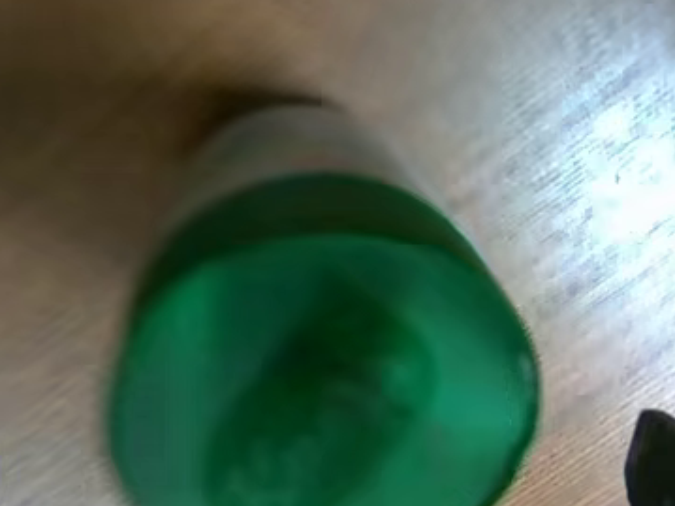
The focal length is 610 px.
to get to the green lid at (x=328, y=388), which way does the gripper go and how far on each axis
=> Right 2 mm, up 13 mm, back 2 mm
